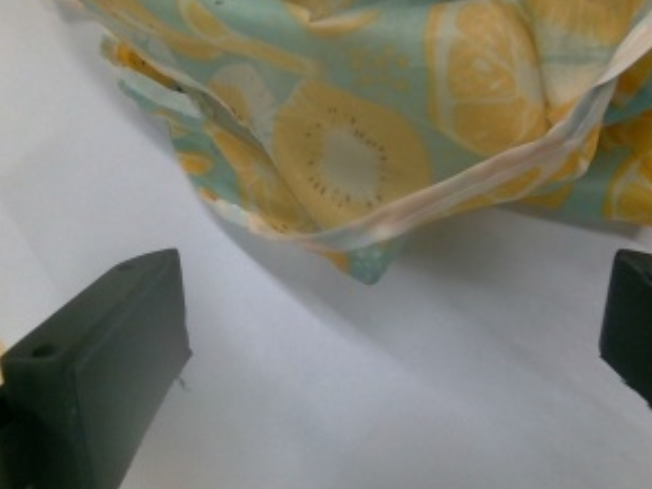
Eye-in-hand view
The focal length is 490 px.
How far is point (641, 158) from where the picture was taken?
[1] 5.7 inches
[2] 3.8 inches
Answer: 1
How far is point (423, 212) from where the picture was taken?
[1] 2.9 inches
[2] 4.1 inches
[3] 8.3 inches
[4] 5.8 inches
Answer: 2
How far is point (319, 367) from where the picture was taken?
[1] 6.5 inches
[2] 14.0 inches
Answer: 1
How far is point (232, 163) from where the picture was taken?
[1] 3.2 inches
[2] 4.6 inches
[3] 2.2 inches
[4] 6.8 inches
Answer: 4
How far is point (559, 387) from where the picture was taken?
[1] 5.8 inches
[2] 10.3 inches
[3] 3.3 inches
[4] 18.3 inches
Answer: 1
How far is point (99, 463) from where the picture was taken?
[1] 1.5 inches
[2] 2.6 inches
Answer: 2
